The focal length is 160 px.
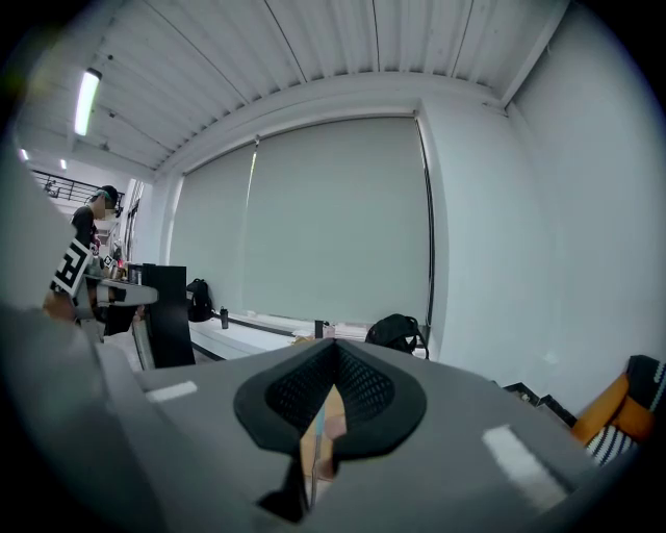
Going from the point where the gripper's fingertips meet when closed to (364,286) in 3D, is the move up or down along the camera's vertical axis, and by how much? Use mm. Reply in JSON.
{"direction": "down", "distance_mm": 126}

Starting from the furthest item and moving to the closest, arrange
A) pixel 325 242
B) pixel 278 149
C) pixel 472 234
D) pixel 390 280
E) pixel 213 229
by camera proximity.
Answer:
pixel 213 229, pixel 278 149, pixel 325 242, pixel 390 280, pixel 472 234

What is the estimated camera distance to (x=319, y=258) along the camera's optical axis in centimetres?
128.6

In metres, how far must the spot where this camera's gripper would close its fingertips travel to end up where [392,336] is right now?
0.94

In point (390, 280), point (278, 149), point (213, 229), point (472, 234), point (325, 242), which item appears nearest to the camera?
point (472, 234)

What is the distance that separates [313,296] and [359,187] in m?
0.98

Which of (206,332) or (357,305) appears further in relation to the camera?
(206,332)

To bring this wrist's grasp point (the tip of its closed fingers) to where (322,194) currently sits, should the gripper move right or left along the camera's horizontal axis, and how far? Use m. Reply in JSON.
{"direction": "left", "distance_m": 0.110}

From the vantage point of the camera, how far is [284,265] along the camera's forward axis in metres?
1.35

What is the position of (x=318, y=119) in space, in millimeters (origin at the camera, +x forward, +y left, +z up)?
(1253, 169, 1464)

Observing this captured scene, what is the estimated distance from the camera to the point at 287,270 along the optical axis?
1347 mm

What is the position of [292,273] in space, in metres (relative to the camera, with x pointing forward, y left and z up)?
(1.337, 0.371, -0.081)

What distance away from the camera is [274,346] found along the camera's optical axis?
1.22 m

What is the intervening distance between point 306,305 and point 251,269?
667mm

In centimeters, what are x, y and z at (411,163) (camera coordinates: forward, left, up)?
(112.7, -64.3, 84.9)

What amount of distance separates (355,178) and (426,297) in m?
1.12

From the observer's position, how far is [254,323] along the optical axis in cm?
156.0

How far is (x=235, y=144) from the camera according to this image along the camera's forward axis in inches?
60.73

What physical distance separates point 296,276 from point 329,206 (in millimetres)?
657

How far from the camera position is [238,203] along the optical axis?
151.0 centimetres

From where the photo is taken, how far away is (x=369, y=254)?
120.5 centimetres

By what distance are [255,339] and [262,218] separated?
45.67 inches

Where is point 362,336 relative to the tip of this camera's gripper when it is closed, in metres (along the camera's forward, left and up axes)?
(1.247, -0.254, -0.614)

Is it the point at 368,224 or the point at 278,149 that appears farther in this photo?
the point at 278,149

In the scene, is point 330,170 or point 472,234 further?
point 330,170

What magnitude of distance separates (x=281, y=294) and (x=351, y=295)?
2.051 feet

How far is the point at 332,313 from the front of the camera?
126.5cm
